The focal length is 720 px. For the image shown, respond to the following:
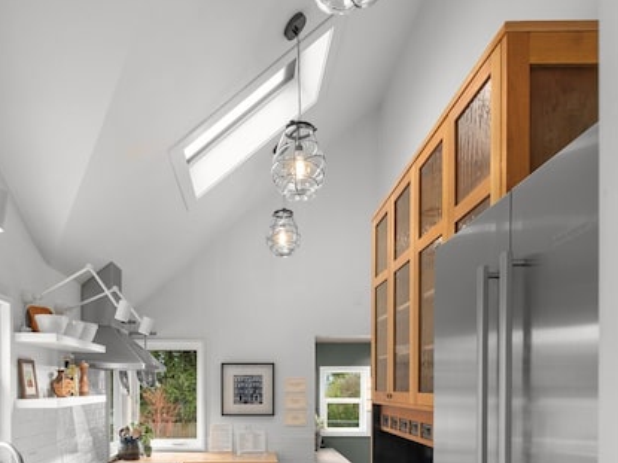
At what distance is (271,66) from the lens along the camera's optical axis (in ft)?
12.6

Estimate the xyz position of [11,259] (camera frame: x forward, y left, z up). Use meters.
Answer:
(3.28, 1.40, -0.13)

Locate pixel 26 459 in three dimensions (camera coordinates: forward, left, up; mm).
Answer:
(3394, 1388, -1119)

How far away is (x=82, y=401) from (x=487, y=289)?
304cm

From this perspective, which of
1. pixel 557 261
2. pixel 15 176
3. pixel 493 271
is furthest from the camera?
pixel 15 176

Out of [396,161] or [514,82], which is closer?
[514,82]

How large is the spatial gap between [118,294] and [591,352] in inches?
153

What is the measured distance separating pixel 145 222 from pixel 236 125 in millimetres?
1054

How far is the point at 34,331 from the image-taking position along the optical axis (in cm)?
346

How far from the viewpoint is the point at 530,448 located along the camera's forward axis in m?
1.09

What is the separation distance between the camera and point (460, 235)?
1.65m

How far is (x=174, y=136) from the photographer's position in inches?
146

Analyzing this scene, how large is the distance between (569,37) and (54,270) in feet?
10.1

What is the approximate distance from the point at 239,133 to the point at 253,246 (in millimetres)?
1593

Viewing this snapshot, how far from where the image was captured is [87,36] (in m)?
2.42

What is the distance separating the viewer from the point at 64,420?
4110mm

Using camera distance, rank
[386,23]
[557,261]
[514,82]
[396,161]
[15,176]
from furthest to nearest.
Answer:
1. [396,161]
2. [386,23]
3. [15,176]
4. [514,82]
5. [557,261]

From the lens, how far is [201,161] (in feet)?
16.6

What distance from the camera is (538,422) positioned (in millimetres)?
1064

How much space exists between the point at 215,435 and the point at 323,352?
2916 millimetres

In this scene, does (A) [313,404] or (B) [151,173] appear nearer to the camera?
(B) [151,173]

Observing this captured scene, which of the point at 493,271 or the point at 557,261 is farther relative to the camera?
the point at 493,271

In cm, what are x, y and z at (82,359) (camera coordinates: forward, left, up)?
(442, 143, -81)
